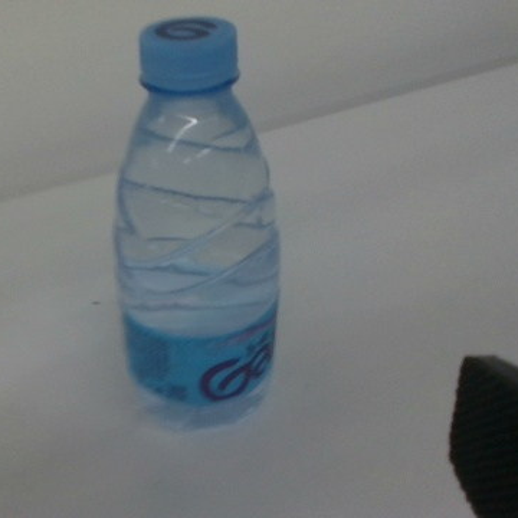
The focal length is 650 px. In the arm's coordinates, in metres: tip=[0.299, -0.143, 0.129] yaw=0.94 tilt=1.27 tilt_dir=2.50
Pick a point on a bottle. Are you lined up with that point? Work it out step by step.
Bottle: pixel (199, 245)
Where the gripper would land if lowered straight down: below the picture
Error right in the picture ≈ 0.007 m
Error up in the picture ≈ 0.101 m
Picture right, in the arm's axes = (cos(yaw), sin(yaw)) = (cos(0.94), sin(0.94)) = (0.590, 0.808)
Picture up, in the arm's axes = (-sin(yaw), cos(yaw)) = (-0.808, 0.590)
Move = error right × picture right + error up × picture up = 0.007 × (0.590, 0.808) + 0.101 × (-0.808, 0.590) = (-0.077, 0.065) m
New position = tip + move = (0.299, -0.143) + (-0.077, 0.065) = (0.222, -0.078) m
Distance to move = √((-0.077)² + 0.065²) = 0.101 m
Lined up (within 0.02 m)? 0.101 ≥ 0.02, so no
